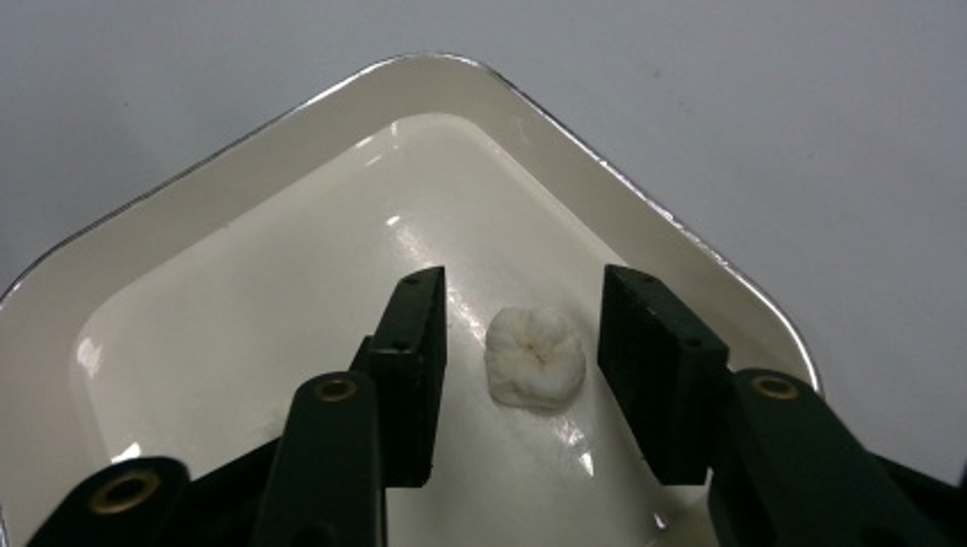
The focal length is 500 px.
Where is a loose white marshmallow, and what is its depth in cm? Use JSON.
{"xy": [537, 354], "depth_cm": 10.9}
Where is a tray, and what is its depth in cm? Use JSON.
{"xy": [283, 126], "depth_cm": 14.4}
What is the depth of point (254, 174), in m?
0.147
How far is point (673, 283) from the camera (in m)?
0.119
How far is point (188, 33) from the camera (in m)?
0.202
